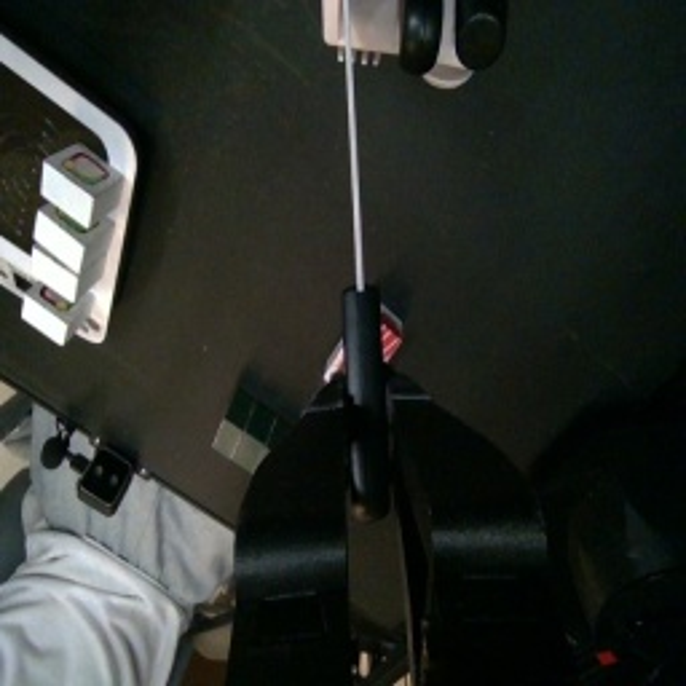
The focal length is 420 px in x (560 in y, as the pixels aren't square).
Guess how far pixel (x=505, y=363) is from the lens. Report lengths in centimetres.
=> Approximately 36.7 cm.
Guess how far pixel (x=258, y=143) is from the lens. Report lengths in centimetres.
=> It's roughly 32.0 cm from the lens.
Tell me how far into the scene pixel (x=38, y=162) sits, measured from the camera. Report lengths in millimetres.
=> 322 mm.
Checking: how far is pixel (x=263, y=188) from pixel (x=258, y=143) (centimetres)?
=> About 2.7 cm, straight-line.
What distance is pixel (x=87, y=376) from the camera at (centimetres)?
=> Maybe 45.1 cm.
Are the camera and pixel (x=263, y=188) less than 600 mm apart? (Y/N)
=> Y
